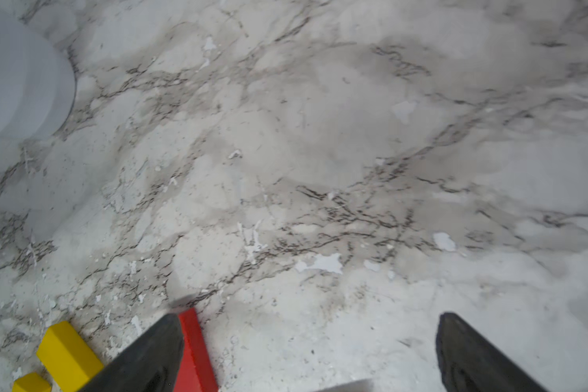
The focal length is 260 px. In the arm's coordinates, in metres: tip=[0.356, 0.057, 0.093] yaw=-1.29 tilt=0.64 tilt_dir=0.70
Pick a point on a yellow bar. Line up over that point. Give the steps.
Yellow bar: pixel (70, 361)
Where the gripper would land: (341, 276)
Offset right in the image ~ -0.231 m
Offset up in the image ~ -0.079 m
Image right, in the arm's axes = (cos(yaw), sin(yaw)) = (cos(-1.29), sin(-1.29)) = (0.277, -0.961)
Image up, in the arm's axes = (-sin(yaw), cos(yaw)) = (0.961, 0.277)
Move = offset right * image right + offset up * image up = -0.231 * (0.277, -0.961) + (-0.079) * (0.961, 0.277) = (-0.140, 0.200) m
New position = tip + move = (0.356, 0.057) + (-0.140, 0.200) = (0.216, 0.257) m
Length of the move = sqrt((-0.140)**2 + 0.200**2) = 0.244 m
Lined up before moving (within 0.02 m)? 0.244 >= 0.02, so no
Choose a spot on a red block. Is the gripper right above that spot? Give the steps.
Red block: pixel (196, 387)
Where the gripper would land: (341, 276)
Offset right in the image ~ -0.102 m
Offset up in the image ~ -0.076 m
Image right, in the arm's axes = (cos(yaw), sin(yaw)) = (cos(-1.29), sin(-1.29)) = (0.277, -0.961)
Image up, in the arm's axes = (-sin(yaw), cos(yaw)) = (0.961, 0.277)
Move = offset right * image right + offset up * image up = -0.102 * (0.277, -0.961) + (-0.076) * (0.961, 0.277) = (-0.101, 0.077) m
New position = tip + move = (0.356, 0.057) + (-0.101, 0.077) = (0.255, 0.134) m
Length of the move = sqrt((-0.101)**2 + 0.077**2) = 0.127 m
Lined up (within 0.02 m)? 0.127 >= 0.02, so no
